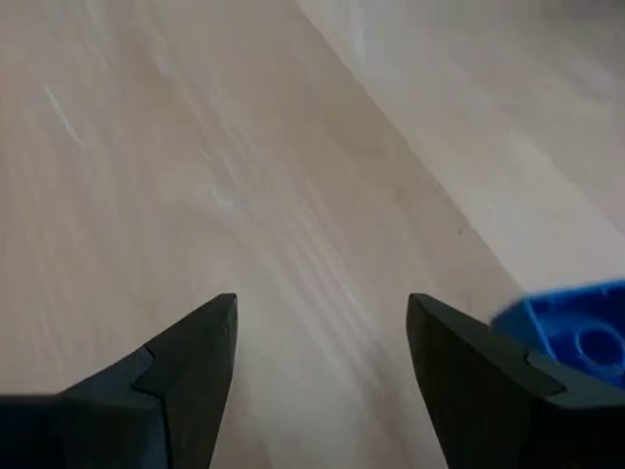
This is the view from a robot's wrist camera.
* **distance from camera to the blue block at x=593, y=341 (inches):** 5
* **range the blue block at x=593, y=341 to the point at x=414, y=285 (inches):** 2
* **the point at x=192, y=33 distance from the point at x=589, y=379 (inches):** 8
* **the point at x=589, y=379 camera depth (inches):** 3
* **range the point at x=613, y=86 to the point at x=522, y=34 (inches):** 2
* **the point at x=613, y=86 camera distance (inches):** 8
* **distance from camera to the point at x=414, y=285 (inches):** 5
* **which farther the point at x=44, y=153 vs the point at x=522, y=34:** point at x=522, y=34
